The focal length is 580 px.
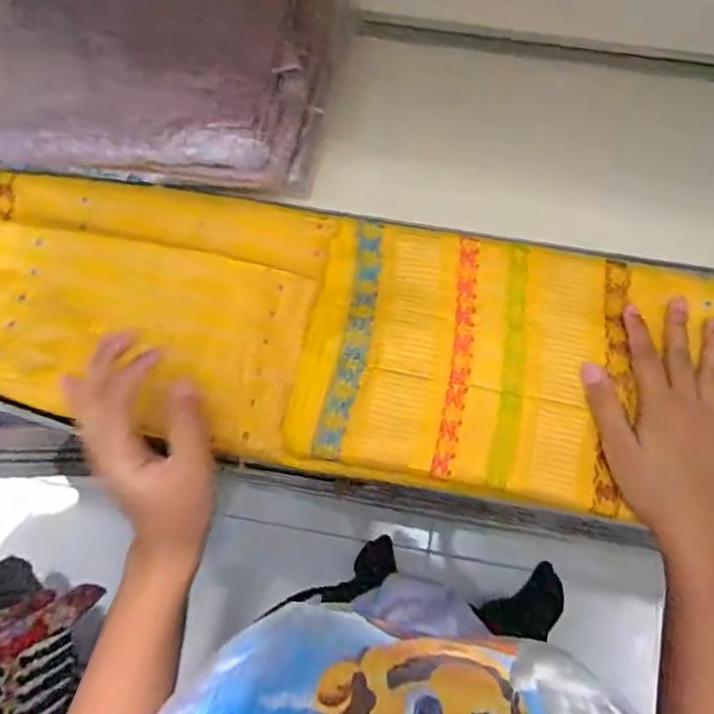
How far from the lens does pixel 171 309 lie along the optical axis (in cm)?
43.8

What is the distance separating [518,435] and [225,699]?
8.54 inches

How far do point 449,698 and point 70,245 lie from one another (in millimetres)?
390

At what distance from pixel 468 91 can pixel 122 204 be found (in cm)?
40.4

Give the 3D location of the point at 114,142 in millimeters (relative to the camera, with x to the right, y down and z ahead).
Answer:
(-187, -169, 454)

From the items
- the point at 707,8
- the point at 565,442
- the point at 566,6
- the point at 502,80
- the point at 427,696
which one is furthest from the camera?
the point at 502,80

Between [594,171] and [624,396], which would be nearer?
[624,396]

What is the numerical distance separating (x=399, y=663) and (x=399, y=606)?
0.204 m

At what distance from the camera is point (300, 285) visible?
43.8 cm

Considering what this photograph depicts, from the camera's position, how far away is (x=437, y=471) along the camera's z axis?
385mm

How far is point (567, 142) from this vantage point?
25.07 inches

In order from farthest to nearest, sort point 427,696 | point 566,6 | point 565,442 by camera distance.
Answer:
point 566,6
point 565,442
point 427,696

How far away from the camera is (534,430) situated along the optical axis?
0.388m

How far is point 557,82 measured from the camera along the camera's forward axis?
0.606m

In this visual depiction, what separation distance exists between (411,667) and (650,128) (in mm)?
571

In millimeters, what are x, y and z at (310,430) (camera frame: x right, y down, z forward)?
(-29, 45, 403)

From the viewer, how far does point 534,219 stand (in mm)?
686

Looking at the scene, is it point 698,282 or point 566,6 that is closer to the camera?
point 698,282

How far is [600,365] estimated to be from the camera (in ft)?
1.302

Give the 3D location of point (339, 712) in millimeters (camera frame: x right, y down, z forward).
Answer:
(-5, 154, 282)

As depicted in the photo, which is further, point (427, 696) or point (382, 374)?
point (382, 374)

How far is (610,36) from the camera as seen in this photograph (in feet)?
1.831

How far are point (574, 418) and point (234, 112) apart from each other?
342 mm
